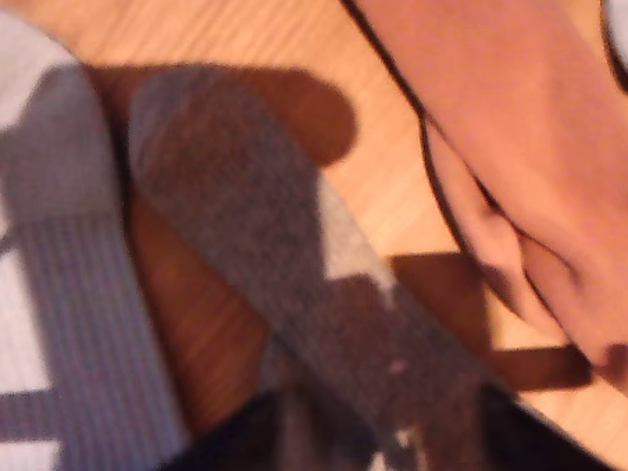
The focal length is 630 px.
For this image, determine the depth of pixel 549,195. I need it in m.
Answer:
0.169 m
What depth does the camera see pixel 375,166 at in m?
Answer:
0.189 m
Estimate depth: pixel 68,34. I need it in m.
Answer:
0.192 m
